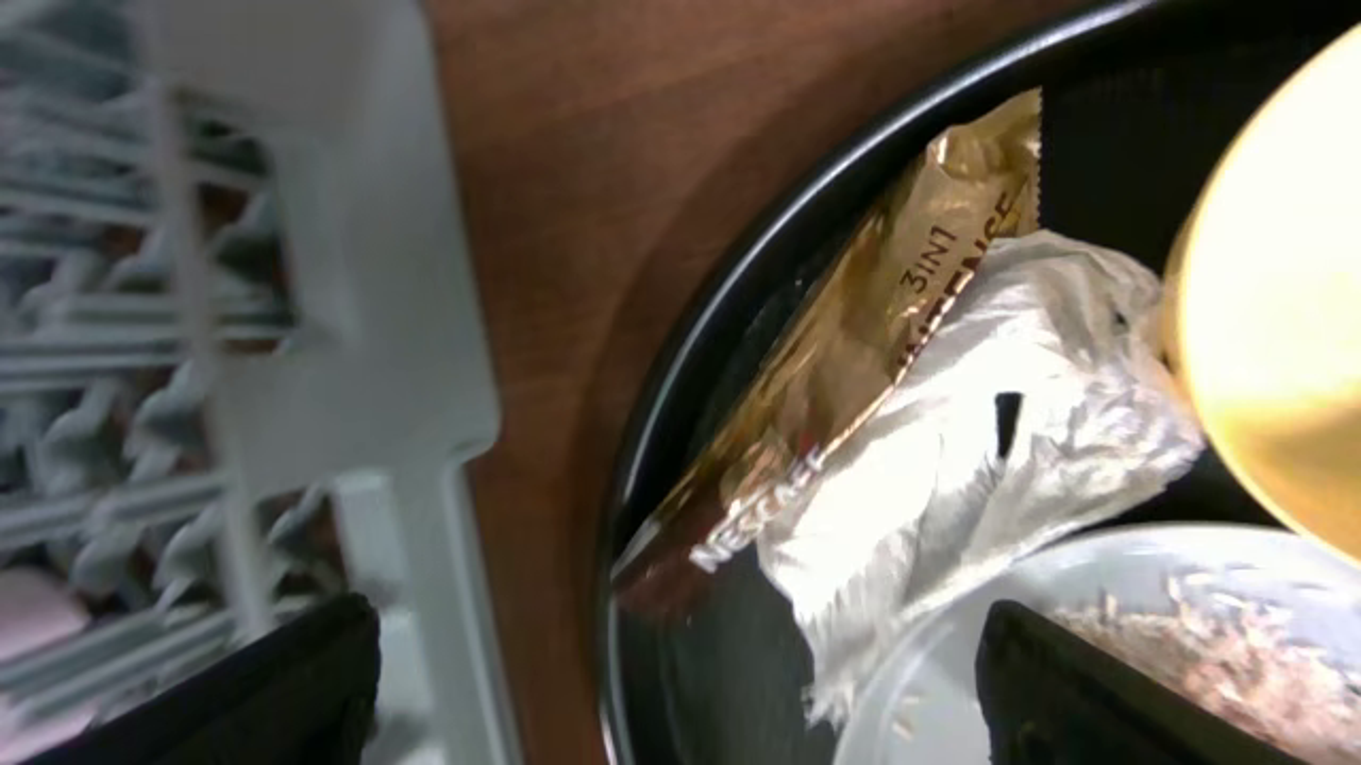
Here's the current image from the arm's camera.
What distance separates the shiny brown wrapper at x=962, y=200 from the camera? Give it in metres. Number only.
0.171
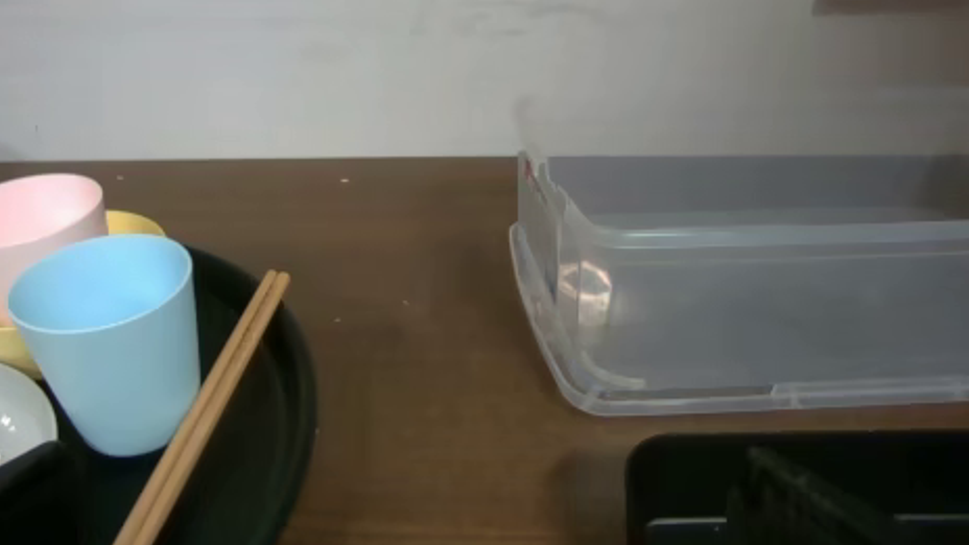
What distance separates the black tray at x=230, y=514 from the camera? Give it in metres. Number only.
0.287
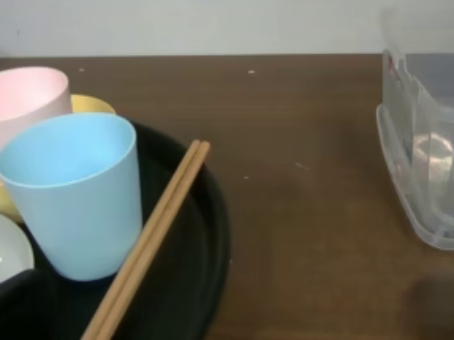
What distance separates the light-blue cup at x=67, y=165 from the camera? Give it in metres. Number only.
0.325
